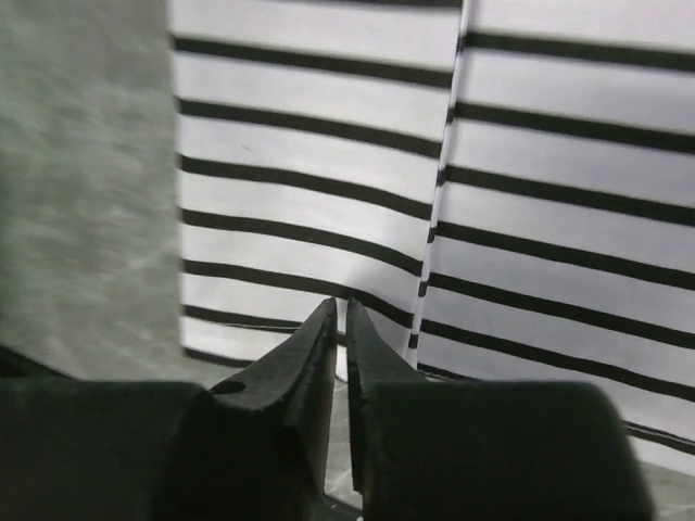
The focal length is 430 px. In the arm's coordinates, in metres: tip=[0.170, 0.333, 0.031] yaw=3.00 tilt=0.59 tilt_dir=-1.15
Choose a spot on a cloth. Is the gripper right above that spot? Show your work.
Cloth: at (491, 187)
Where the gripper would land: (353, 296)
Gap right in the picture ≈ 0.044 m
Gap up in the picture ≈ 0.044 m
Picture right, in the arm's axes = (cos(yaw), sin(yaw)) = (cos(3.00), sin(3.00)) = (-0.990, 0.141)
Picture up, in the arm's axes = (-sin(yaw), cos(yaw)) = (-0.141, -0.990)
Move = gap right × picture right + gap up × picture up = 0.044 × (-0.990, 0.141) + 0.044 × (-0.141, -0.990) = (-0.050, -0.037) m
Goal = tip + move = (0.170, 0.333) + (-0.050, -0.037) = (0.120, 0.296) m
Distance to move = √((-0.050)² + (-0.037)²) = 0.062 m
Lined up (within 0.02 m)? 0.062 ≥ 0.02, so no
